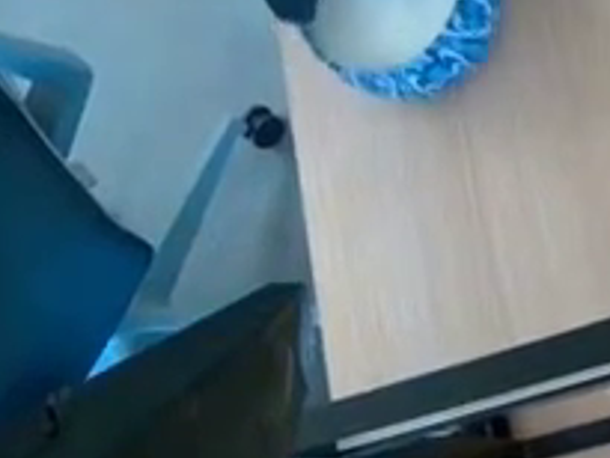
- please estimate depth for the spot at pixel (406, 328)
Reply in plain English.
- The spot at pixel (406, 328) lies at roughly 30.3 cm from the camera.
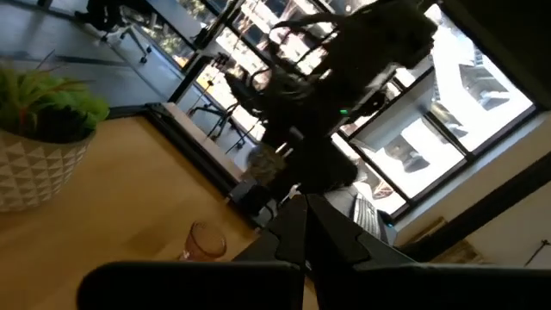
- please estimate depth for the spot at pixel (509, 275)
Reply in plain English.
- The spot at pixel (509, 275) lies at roughly 3.4 cm from the camera.
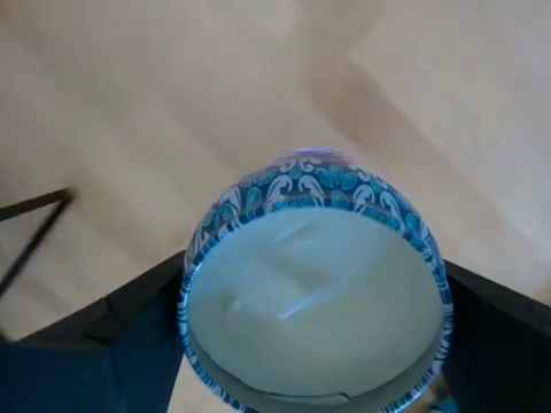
- please estimate depth for the spot at pixel (309, 132)
Reply in plain English.
- The spot at pixel (309, 132) lies at roughly 32.5 cm from the camera.
